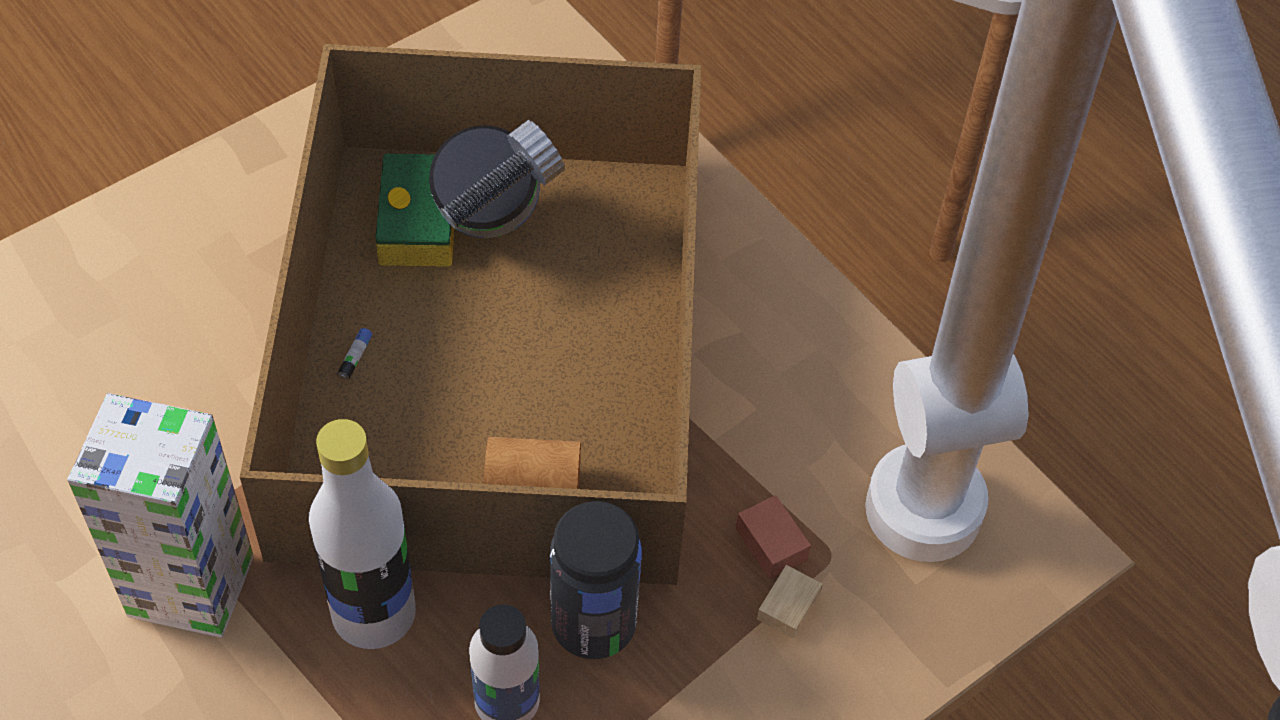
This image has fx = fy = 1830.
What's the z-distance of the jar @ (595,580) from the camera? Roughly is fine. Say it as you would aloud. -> Four feet
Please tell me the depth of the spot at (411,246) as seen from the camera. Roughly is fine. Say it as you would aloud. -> Five feet
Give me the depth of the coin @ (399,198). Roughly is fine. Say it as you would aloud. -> Five feet
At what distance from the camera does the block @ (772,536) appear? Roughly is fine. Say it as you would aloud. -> Four feet
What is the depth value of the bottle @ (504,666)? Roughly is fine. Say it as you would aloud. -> Four feet
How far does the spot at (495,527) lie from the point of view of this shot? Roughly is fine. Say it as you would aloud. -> Four feet
